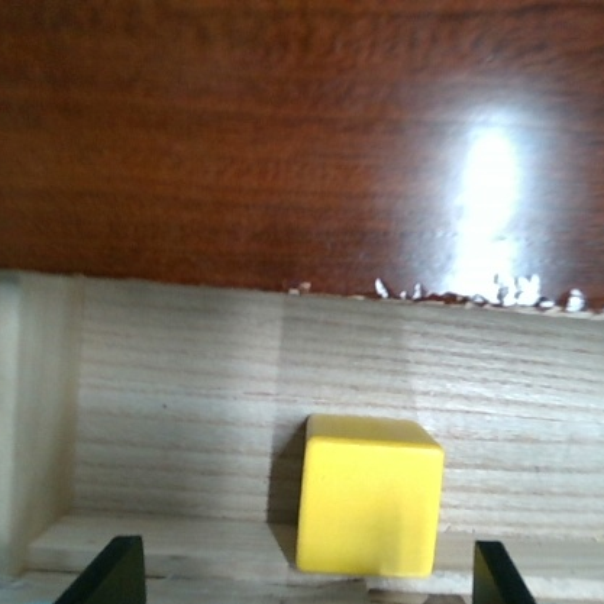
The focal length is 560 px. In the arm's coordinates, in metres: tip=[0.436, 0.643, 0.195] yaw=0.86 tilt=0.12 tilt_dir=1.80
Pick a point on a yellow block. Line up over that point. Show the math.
Yellow block: pixel (371, 497)
Going straight down, the gripper lands at: (312, 516)
Error right in the picture ≈ 0.022 m
Error up in the picture ≈ 0.005 m
Picture right, in the arm's axes = (cos(yaw), sin(yaw)) = (cos(0.86), sin(0.86)) = (0.652, 0.758)
Picture up, in the arm's axes = (-sin(yaw), cos(yaw)) = (-0.758, 0.652)
Move = error right × picture right + error up × picture up = 0.022 × (0.652, 0.758) + 0.005 × (-0.758, 0.652) = (0.011, 0.020) m
New position = tip + move = (0.436, 0.643) + (0.011, 0.020) = (0.447, 0.663) m
Length of the move = √(0.011² + 0.020²) = 0.023 m
Lined up before moving (within 0.02 m)? 0.023 ≥ 0.02, so no
